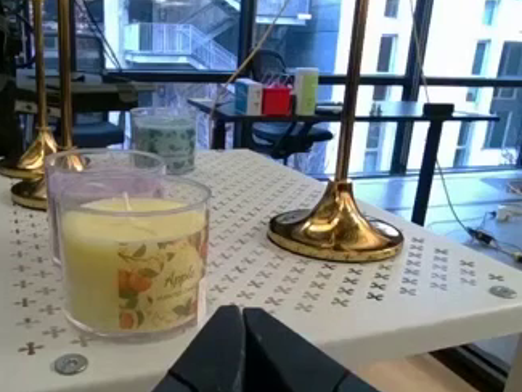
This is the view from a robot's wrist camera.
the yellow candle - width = 4 cm
